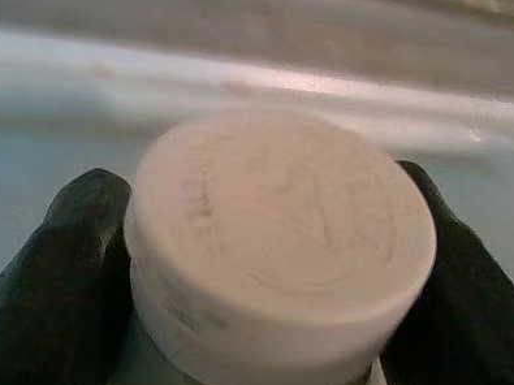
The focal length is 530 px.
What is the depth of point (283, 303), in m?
0.06
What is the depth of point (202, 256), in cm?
5.8
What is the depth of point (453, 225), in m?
0.07
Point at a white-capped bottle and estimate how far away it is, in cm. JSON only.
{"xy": [284, 243], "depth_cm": 6.0}
